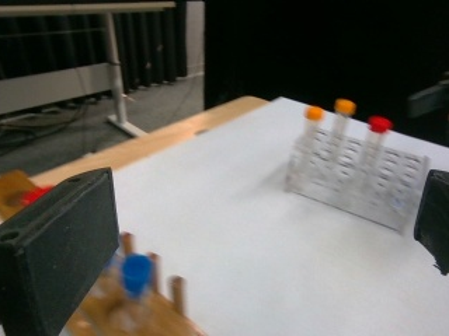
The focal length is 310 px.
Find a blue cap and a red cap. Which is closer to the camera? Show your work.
Blue cap: pixel (136, 268), depth: about 15.6 cm
Red cap: pixel (380, 123), depth: about 32.9 cm
Comparison: 15.6 < 32.9
Answer: blue cap
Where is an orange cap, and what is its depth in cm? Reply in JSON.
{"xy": [345, 107], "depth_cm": 38.8}
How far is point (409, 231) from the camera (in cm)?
37.0
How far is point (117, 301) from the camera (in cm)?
17.8
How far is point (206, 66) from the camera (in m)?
1.583
